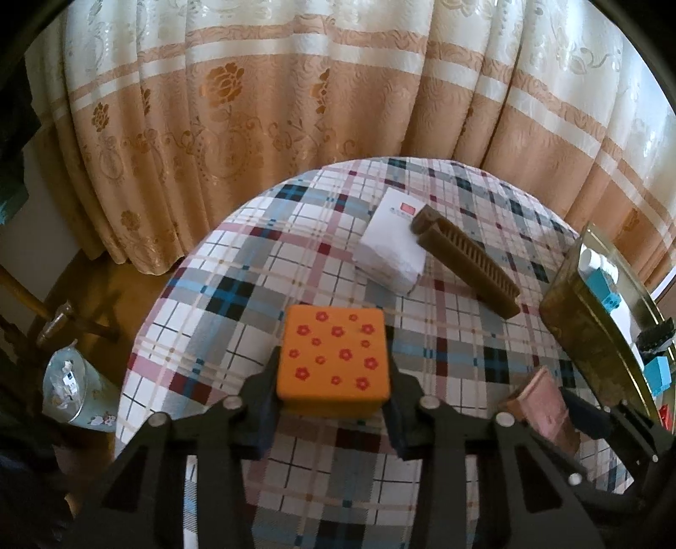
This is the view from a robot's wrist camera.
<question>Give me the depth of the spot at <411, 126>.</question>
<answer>The camera is 329 millimetres from the spot at <411, 126>.</answer>
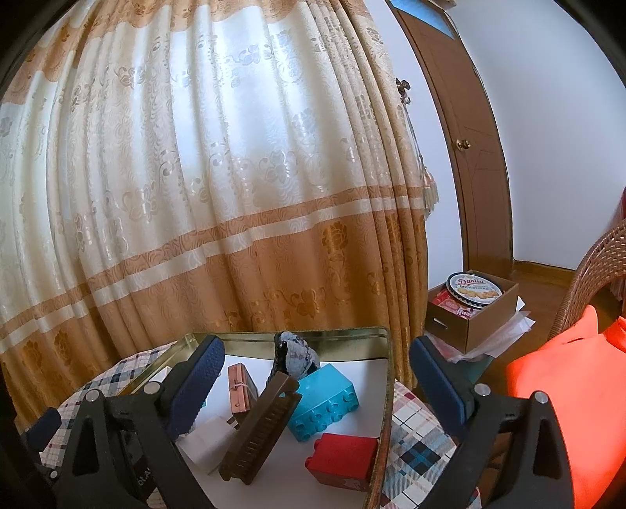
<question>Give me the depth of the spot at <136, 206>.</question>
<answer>The camera is 361 millimetres from the spot at <136, 206>.</answer>
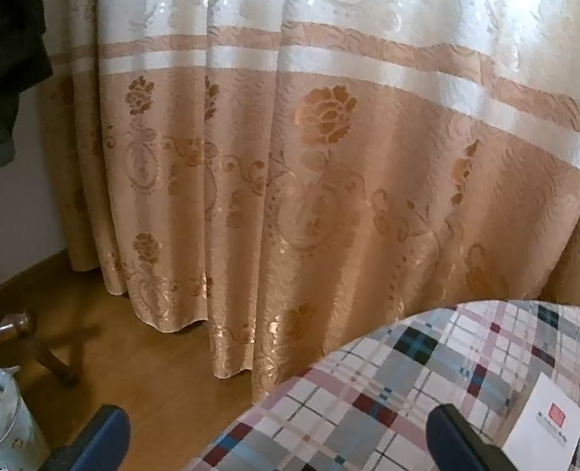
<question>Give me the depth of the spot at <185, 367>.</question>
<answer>The camera is 833 millimetres from the spot at <185, 367>.</answer>
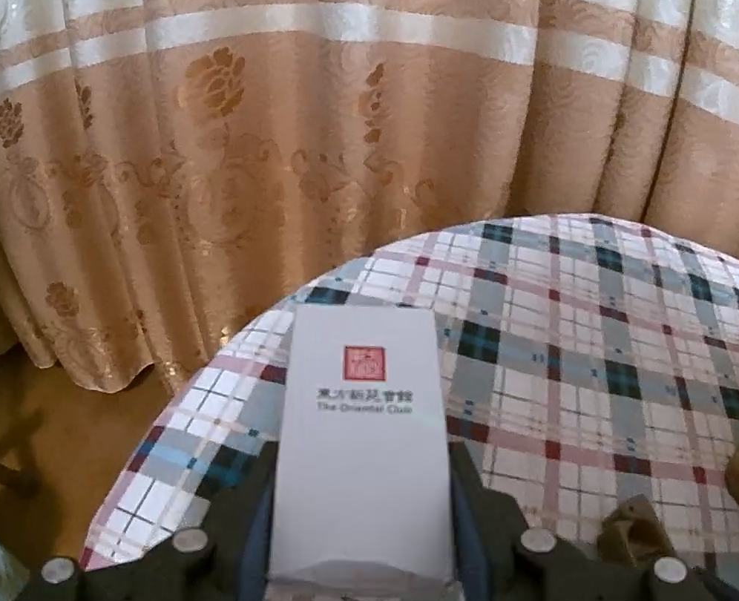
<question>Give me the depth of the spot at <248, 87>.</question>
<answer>The camera is 451 millimetres from the spot at <248, 87>.</answer>
